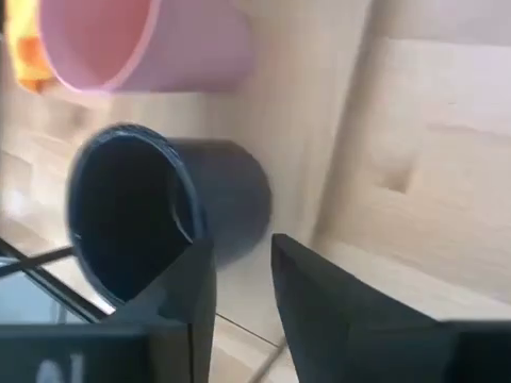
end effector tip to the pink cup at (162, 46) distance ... 101 millimeters
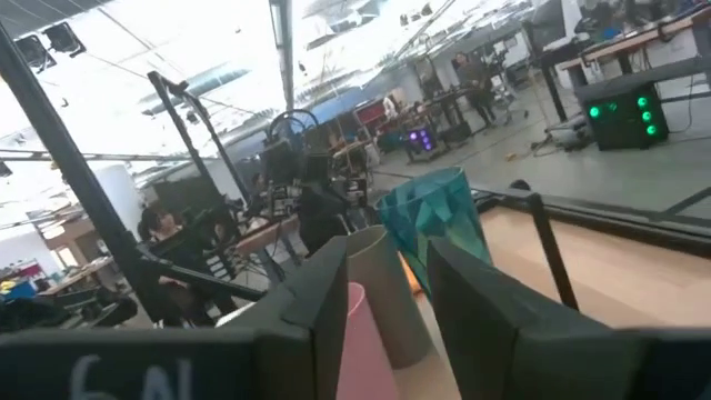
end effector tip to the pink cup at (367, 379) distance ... 215 millimeters
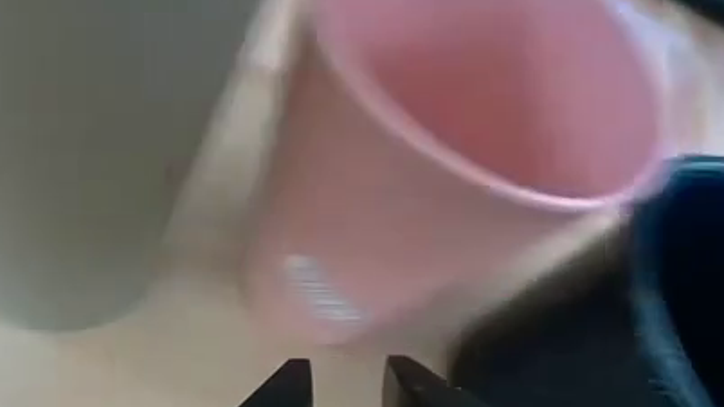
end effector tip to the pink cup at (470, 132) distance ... 89 millimeters
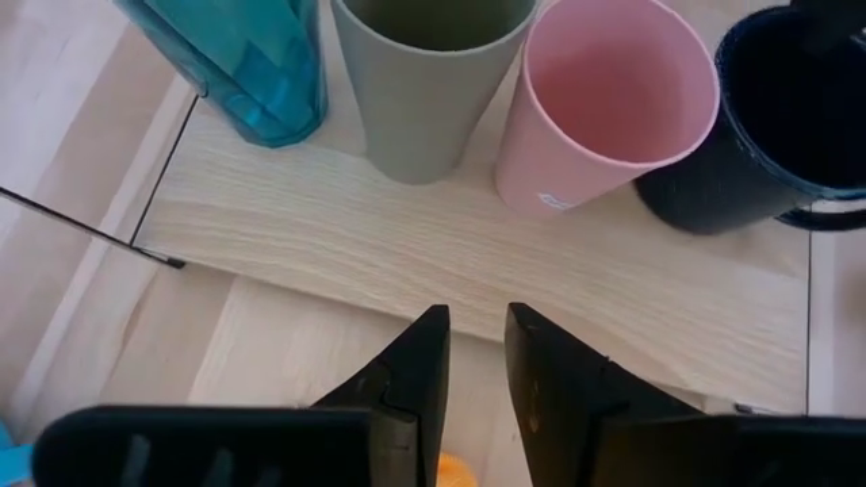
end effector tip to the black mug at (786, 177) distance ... 170 millimeters
